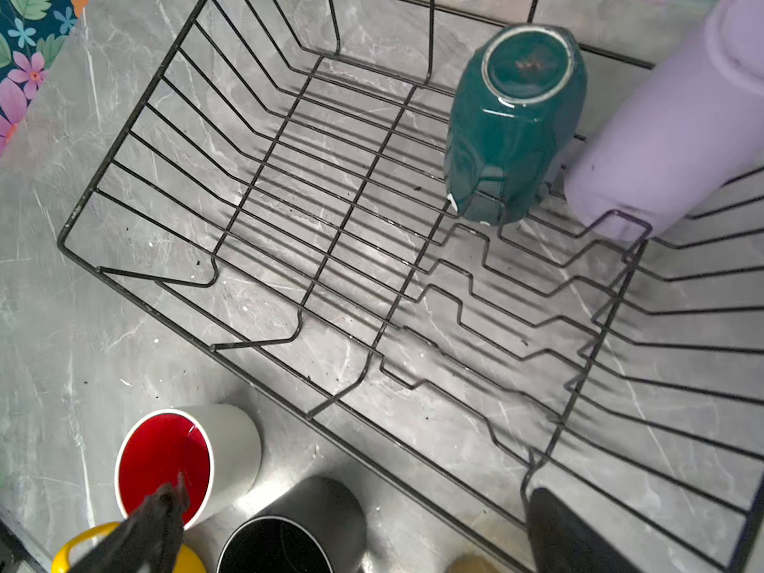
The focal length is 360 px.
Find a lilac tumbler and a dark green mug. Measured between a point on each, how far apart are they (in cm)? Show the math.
Lilac tumbler: at (751, 70), depth ≈ 15.8 cm
Dark green mug: at (520, 95), depth ≈ 19.5 cm
Gap across the image ≈ 8.6 cm
Depth gap = 19.5 - 15.8 = 3.7 cm
Distance = sqrt(gap across the image^2 + depth gap^2) = sqrt(8.6^2 + 3.7^2) = 9.4 cm
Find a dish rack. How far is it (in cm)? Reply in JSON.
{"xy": [505, 360], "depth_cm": 30.0}
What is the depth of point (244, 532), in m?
0.238
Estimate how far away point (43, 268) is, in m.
0.440
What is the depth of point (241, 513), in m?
0.329
